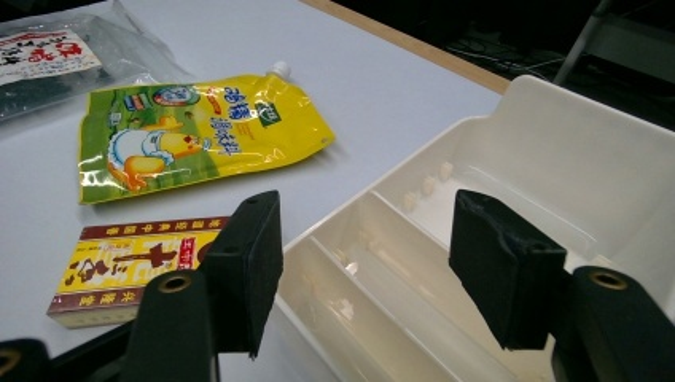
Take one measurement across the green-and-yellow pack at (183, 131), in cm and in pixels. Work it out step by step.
True size ≈ 19.9 cm
Endpoints: (79, 149), (315, 110)
Apparent size = √((315 − 79)² + (149 − 110)²) = 239 px
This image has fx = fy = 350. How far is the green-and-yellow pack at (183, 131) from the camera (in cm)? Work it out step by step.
Distance from the camera = focal length × true size / apparent size = 350 × 19.9 / 239 = 29.1 cm
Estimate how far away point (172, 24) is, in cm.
47.0
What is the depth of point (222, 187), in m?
0.284
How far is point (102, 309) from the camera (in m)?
0.192
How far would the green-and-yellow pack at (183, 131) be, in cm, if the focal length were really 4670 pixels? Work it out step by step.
Distance from the camera = focal length × true size / apparent size = 4670 × 19.9 / 239 = 388.8 cm
